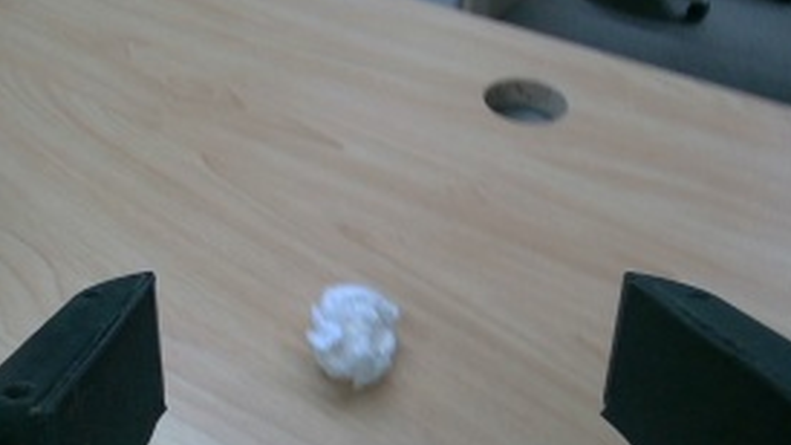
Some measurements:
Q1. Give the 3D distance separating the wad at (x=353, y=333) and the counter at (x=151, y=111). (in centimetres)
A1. 21.7 cm

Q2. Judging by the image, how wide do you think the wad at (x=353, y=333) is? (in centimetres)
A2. 3.4 cm

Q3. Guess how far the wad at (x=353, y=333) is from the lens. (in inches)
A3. 8.9 in

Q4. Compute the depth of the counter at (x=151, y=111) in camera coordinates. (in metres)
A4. 0.369 m

